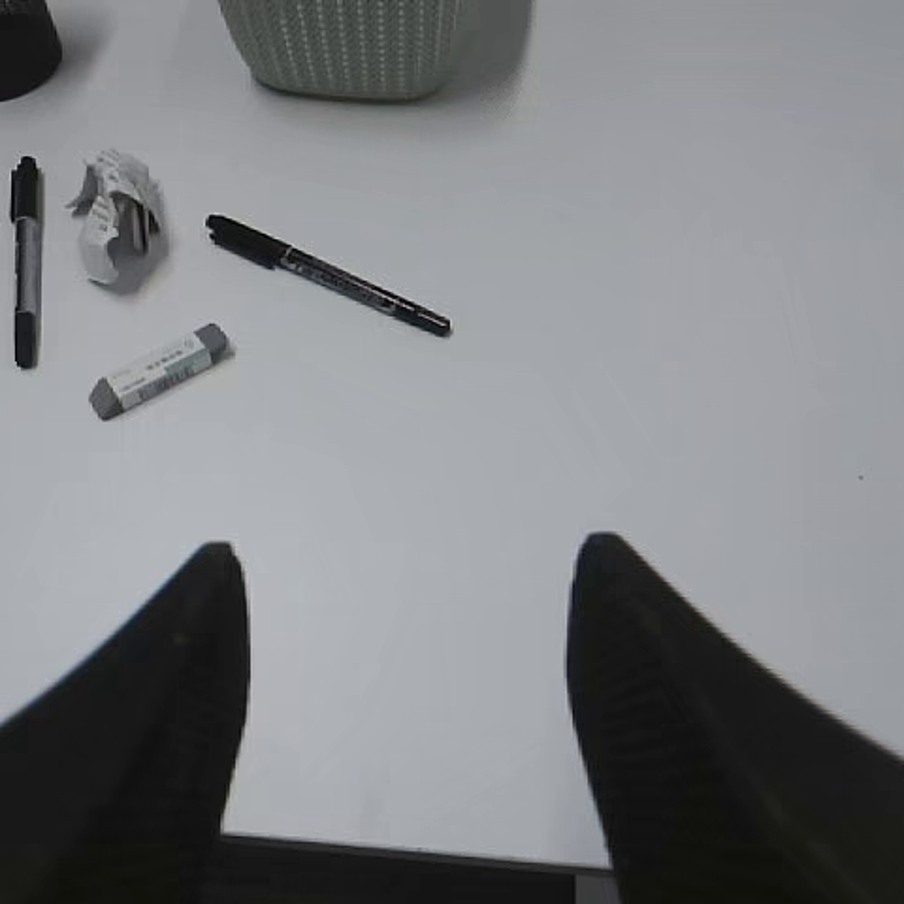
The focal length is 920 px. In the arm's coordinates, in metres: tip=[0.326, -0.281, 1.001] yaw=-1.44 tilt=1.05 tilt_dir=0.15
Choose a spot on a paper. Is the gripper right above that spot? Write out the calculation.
Paper: at (121, 196)
Spot straight below the gripper: (435, 894)
Error right in the image ~ -0.137 m
Error up in the image ~ 0.290 m
Image right, in the arm's axes = (cos(yaw), sin(yaw)) = (cos(-1.44), sin(-1.44)) = (0.130, -0.991)
Image up, in the arm's axes = (-sin(yaw), cos(yaw)) = (0.991, 0.130)
Move = error right * image right + error up * image up = -0.137 * (0.130, -0.991) + 0.290 * (0.991, 0.130) = (0.270, 0.173) m
Goal = tip + move = (0.326, -0.281) + (0.270, 0.173) = (0.596, -0.108) m
Length of the move = sqrt(0.270**2 + 0.173**2) = 0.321 m
Lined up (within 0.02 m)? 0.321 >= 0.02, so no
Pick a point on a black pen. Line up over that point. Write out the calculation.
Black pen: at (262, 249)
Spot straight below the gripper: (435, 894)
Error right in the image ~ -0.077 m
Error up in the image ~ 0.284 m
Image right, in the arm's axes = (cos(yaw), sin(yaw)) = (cos(-1.44), sin(-1.44)) = (0.130, -0.991)
Image up, in the arm's axes = (-sin(yaw), cos(yaw)) = (0.991, 0.130)
Move = error right * image right + error up * image up = -0.077 * (0.130, -0.991) + 0.284 * (0.991, 0.130) = (0.271, 0.113) m
Goal = tip + move = (0.326, -0.281) + (0.271, 0.113) = (0.597, -0.168) m
Length of the move = sqrt(0.271**2 + 0.113**2) = 0.294 m
Lined up to begin with (within 0.02 m)? 0.294 >= 0.02, so no
